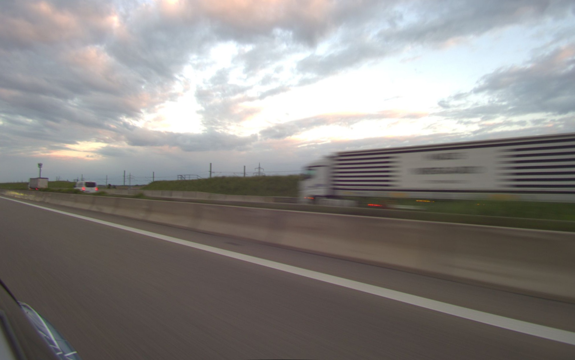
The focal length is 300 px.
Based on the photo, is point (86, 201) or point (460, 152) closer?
point (460, 152)

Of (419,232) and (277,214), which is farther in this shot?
(277,214)

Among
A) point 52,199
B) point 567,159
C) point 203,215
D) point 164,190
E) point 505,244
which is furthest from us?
point 164,190

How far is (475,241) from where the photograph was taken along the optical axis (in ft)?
14.4

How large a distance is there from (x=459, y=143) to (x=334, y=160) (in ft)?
25.0

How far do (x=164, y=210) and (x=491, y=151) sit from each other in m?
14.9

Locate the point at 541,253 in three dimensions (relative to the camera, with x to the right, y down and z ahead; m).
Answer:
(3.38, 0.95, 3.91)

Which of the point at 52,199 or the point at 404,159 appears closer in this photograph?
the point at 404,159

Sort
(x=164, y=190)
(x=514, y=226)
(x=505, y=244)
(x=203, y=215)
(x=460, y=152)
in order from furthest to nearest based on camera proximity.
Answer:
(x=164, y=190), (x=460, y=152), (x=203, y=215), (x=514, y=226), (x=505, y=244)

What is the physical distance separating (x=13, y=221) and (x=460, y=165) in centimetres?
2066

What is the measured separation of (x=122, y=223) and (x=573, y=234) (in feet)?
41.2

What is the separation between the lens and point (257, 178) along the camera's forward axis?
4440 cm

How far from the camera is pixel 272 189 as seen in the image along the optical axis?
3878cm

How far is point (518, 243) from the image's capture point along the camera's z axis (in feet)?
13.3

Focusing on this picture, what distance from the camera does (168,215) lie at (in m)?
10.7

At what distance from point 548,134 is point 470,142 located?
2.93 m

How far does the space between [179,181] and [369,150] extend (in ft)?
170

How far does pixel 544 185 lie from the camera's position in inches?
511

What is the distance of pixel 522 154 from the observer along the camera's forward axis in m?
13.6

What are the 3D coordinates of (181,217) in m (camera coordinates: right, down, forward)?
(-3.43, 1.25, 10.04)

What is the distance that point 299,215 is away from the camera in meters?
6.69

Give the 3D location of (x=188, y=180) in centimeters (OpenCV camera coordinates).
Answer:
(-1920, 27, 6082)

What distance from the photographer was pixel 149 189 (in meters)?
62.6
